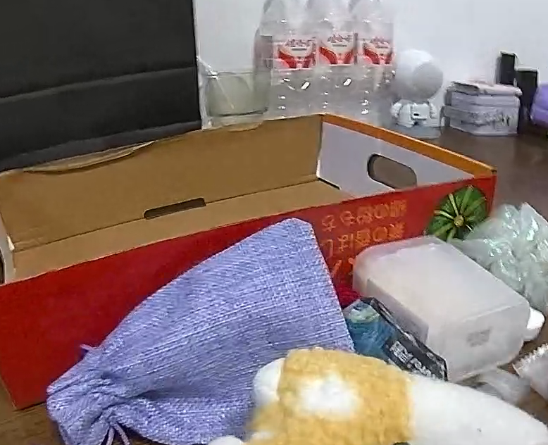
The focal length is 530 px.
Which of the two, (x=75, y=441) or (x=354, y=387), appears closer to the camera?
(x=354, y=387)

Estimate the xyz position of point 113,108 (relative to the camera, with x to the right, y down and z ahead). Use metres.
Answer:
(-0.170, -0.126, 0.540)

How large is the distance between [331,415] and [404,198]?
0.641ft

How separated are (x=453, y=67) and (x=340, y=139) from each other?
0.443 meters

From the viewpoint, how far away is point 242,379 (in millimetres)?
222

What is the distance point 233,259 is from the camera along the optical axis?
234mm

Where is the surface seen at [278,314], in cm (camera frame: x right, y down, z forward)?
(0.2, 3.8, 21.9)

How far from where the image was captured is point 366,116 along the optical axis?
0.759 meters

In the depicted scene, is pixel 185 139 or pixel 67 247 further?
pixel 185 139

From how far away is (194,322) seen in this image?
0.713ft

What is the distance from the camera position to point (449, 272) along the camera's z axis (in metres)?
0.274

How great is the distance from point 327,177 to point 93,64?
0.274 metres

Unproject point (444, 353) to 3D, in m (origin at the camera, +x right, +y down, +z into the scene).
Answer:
(0.081, 0.061, 0.236)

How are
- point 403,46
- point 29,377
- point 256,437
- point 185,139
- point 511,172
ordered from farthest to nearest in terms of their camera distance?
1. point 403,46
2. point 511,172
3. point 185,139
4. point 29,377
5. point 256,437

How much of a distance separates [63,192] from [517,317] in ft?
1.200

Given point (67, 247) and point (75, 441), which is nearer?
point (75, 441)

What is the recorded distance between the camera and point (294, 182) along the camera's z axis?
1.768ft

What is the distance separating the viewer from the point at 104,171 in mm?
445

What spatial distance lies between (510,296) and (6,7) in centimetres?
52.0

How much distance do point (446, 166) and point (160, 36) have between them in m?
0.329

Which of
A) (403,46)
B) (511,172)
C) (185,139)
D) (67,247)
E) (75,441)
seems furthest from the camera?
(403,46)

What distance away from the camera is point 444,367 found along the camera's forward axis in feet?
0.767

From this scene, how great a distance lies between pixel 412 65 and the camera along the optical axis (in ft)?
2.392
